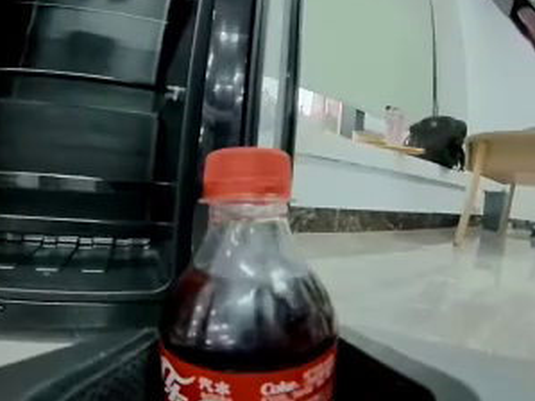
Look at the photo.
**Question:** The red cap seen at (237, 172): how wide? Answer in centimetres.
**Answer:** 1.5 centimetres

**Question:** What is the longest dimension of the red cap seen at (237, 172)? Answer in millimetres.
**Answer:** 26 millimetres

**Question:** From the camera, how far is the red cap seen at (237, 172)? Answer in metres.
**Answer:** 0.077 metres

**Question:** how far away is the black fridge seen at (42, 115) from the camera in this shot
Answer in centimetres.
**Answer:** 33.3 centimetres

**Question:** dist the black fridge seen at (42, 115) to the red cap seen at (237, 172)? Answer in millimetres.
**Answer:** 410 millimetres

